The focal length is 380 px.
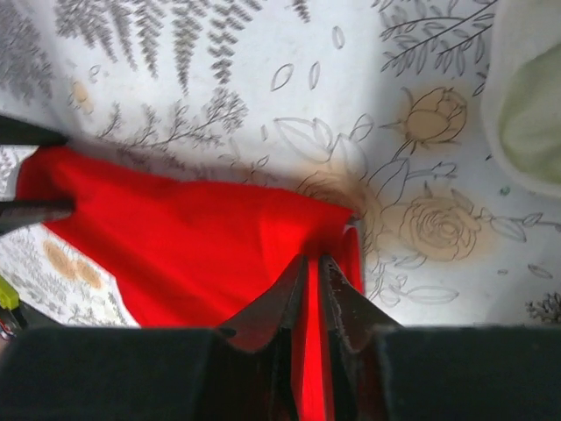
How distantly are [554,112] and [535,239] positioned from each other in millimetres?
44

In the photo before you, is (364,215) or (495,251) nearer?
(495,251)

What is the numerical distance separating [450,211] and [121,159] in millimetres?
175

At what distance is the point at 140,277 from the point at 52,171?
0.079m

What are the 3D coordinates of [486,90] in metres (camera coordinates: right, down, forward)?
(0.055, -0.032, 0.095)

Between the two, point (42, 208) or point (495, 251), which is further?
point (42, 208)

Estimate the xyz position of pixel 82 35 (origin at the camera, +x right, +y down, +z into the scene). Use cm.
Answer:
(-9.2, -8.2, 18.7)

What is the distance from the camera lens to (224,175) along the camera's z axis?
7.01 inches

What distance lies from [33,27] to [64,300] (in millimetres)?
274

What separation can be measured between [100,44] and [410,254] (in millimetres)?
167

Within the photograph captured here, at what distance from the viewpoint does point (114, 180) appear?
0.208 m

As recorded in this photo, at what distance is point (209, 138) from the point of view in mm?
172

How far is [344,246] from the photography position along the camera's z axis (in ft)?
0.478

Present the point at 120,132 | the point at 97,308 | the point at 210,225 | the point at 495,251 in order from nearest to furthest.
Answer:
the point at 495,251
the point at 210,225
the point at 120,132
the point at 97,308

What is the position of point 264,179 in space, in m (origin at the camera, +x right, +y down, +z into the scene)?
(-0.007, -0.013, 0.165)

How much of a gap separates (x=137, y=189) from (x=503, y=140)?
0.167m

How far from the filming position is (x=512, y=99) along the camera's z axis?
9.4 cm

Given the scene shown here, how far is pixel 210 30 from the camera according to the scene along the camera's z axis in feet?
0.474

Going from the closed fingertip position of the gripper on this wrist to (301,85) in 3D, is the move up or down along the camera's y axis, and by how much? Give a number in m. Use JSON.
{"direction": "up", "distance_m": 0.064}

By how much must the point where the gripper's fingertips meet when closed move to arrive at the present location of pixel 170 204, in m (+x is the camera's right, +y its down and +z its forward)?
(-0.065, -0.023, 0.040)

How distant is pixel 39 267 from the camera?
386 mm

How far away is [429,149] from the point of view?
0.118m

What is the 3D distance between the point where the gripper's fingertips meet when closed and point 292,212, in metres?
0.021

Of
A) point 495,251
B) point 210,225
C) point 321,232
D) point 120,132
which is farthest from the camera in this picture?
point 120,132

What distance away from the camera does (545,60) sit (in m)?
0.087

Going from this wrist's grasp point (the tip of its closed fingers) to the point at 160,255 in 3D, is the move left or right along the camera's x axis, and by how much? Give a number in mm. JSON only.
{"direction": "left", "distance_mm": 78}

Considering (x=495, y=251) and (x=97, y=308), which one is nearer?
(x=495, y=251)
